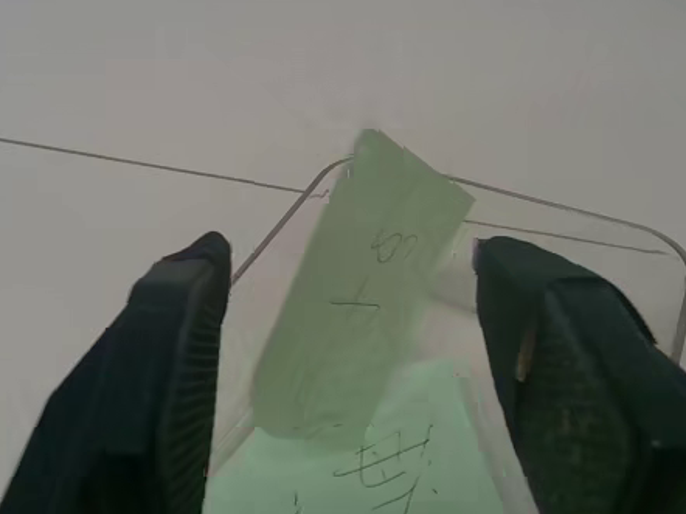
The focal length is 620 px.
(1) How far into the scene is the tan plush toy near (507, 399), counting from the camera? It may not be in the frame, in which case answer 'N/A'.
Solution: N/A
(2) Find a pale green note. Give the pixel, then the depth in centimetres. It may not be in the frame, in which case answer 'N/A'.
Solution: (367, 281), 16.9 centimetres
